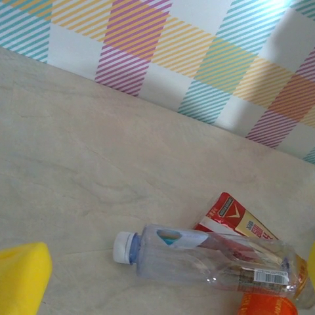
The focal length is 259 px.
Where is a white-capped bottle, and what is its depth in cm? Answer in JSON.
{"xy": [210, 258], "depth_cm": 24.8}
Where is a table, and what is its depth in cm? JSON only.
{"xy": [70, 165], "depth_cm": 34.2}
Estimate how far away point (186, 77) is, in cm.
49.5
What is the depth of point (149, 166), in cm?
40.0
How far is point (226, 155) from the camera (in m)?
0.504
